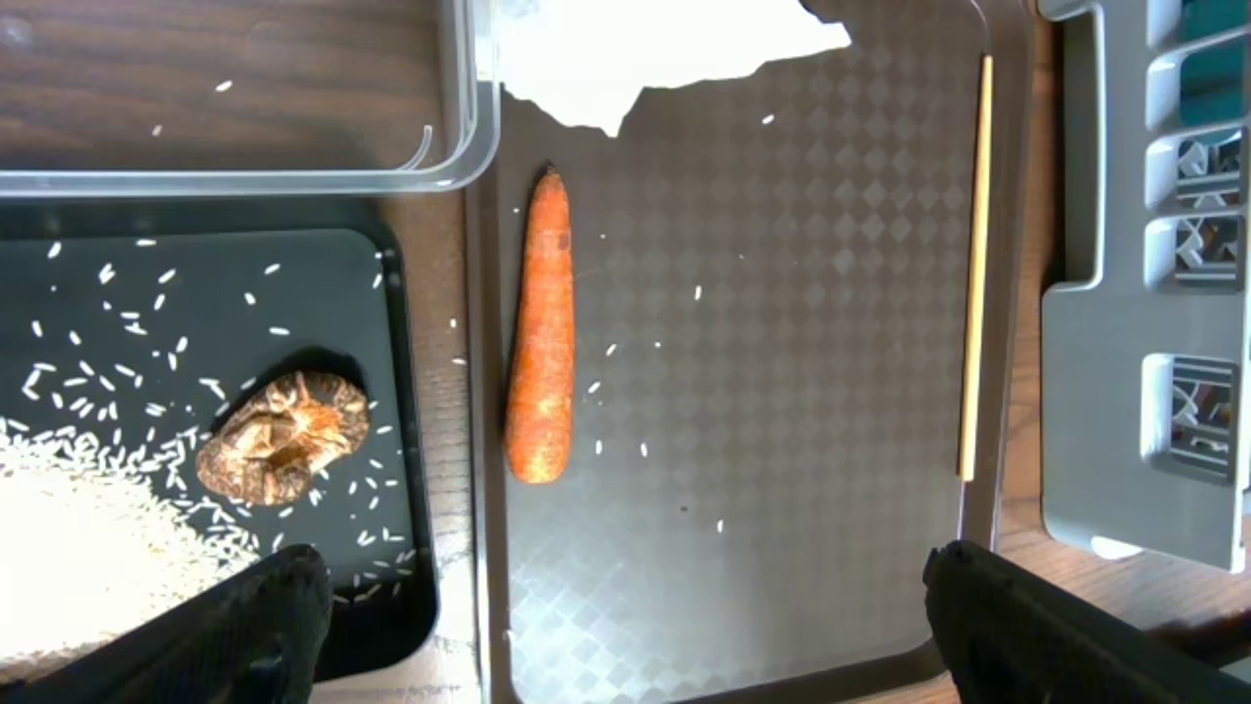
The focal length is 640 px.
The maximum extent of the carrot at (x=540, y=392) is roughly 14.0 centimeters.
For the carrot at (x=540, y=392), the width is 2.4 centimeters.
Going straight from the black tray at (x=223, y=237) to the carrot at (x=540, y=392) covers 14.0 centimeters.
